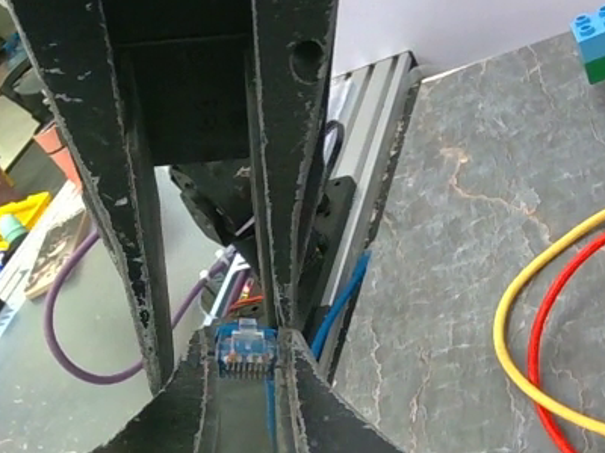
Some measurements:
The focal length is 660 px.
Question: From this vantage point, how far off is point (58, 97)? Reply in plain English.
Answer: 13.9 cm from the camera.

Question: What is the distance between point (400, 153) and point (114, 316), measured point to point? Reply in plain English.
Answer: It comes to 32.8 cm.

Question: Where along the depth axis is point (566, 257), counting from the camera? Reply in plain English.
Answer: Its depth is about 42.1 cm.

Question: Taking depth into account, what's the distance between point (242, 95) and point (566, 257)? Reply in plain English.
Answer: Roughly 31.8 cm.

Question: how far apart point (58, 97) and point (440, 178)
Reply in plain English.
Answer: Roughly 44.1 cm in a straight line.

Question: distance from camera to point (328, 245)? Reply in plain English.
Answer: I'd say 54.4 cm.

Question: From where this photo was taken, how far away is point (400, 153)? Reply in plain English.
Answer: Around 60.5 cm.

Question: How far off is point (114, 316) from whoever took this picture? Reply in plain English.
Answer: It's roughly 65.8 cm from the lens.

